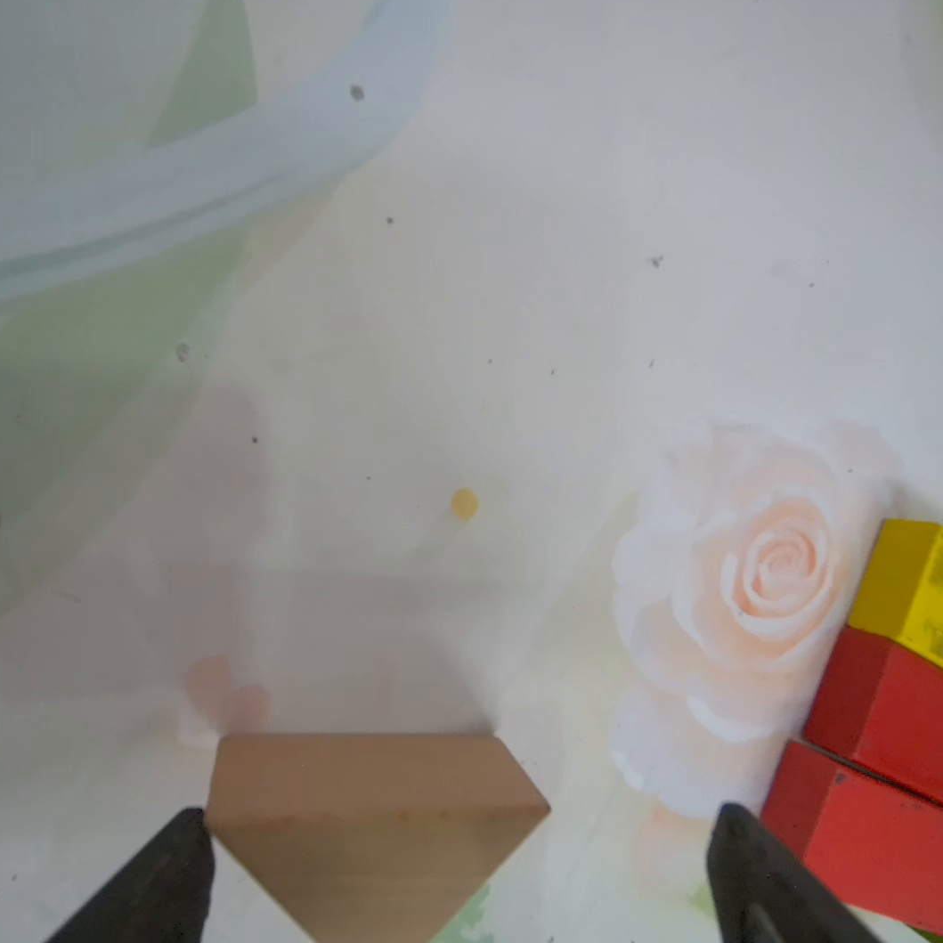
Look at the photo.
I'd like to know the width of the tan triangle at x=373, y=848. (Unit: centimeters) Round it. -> 4 cm
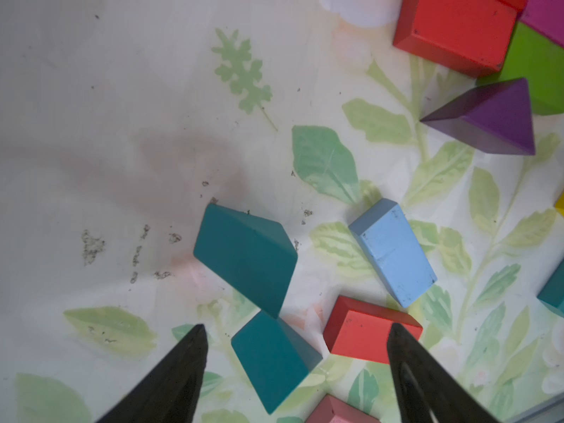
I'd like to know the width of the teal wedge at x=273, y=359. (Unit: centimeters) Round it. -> 4 cm
